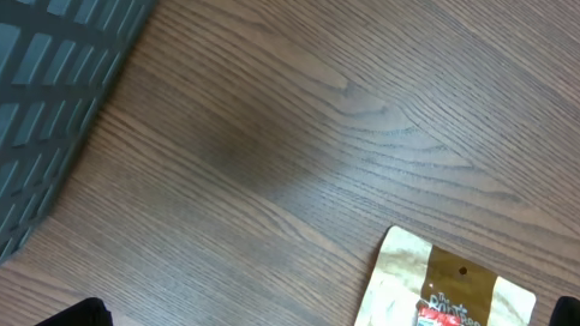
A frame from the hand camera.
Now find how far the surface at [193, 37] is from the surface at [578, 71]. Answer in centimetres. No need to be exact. 33 centimetres
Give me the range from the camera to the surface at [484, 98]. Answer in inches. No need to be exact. 13 inches
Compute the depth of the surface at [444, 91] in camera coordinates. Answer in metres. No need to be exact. 0.33 metres
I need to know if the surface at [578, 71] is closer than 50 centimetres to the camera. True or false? true
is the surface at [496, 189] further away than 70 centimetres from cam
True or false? false
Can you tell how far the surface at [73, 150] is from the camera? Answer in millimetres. 318 millimetres
